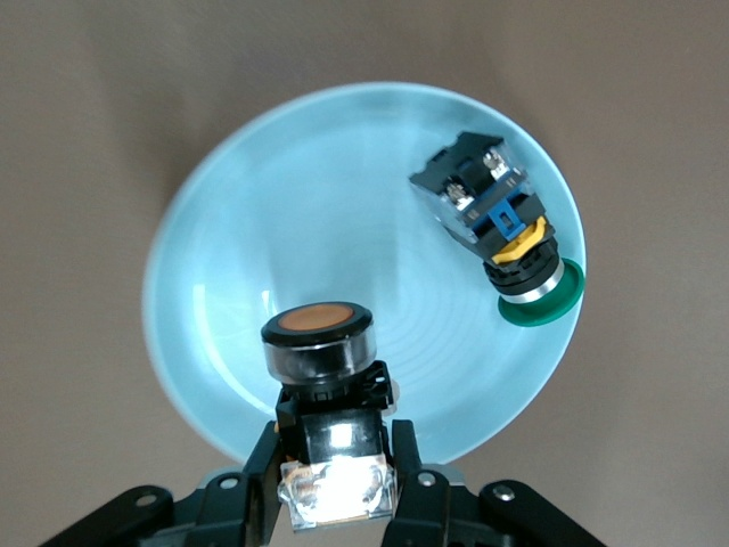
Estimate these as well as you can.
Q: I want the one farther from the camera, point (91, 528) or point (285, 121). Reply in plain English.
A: Point (285, 121), I'd say.
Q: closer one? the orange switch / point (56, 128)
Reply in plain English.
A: Closer: the orange switch
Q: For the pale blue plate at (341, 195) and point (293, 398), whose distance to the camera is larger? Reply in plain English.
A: It's the pale blue plate at (341, 195).
